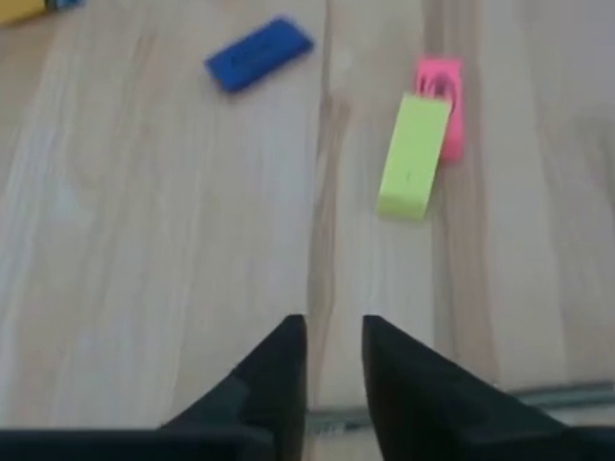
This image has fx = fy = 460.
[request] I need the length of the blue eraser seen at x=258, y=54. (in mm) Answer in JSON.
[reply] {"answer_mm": 47}
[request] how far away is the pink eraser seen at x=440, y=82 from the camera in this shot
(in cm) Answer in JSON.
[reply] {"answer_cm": 19.2}
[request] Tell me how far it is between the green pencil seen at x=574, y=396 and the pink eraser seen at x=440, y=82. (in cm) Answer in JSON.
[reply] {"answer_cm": 13.1}
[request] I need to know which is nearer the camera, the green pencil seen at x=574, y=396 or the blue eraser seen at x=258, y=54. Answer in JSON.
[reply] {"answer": "green pencil"}
